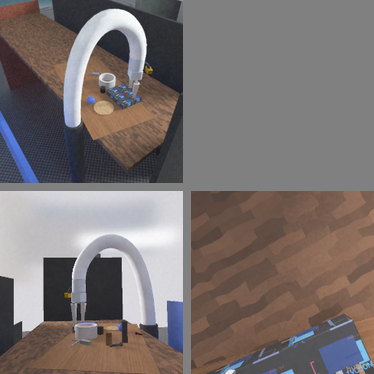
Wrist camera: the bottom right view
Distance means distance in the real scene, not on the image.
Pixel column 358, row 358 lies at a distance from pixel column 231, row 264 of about 122 mm.
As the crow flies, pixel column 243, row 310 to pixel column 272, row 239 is 65 mm.
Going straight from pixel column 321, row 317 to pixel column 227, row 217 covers 116 mm.
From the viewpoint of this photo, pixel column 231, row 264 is 161 mm away.
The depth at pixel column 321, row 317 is 153 mm.
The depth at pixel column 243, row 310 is 159 mm.
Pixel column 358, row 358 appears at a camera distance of 123 mm.
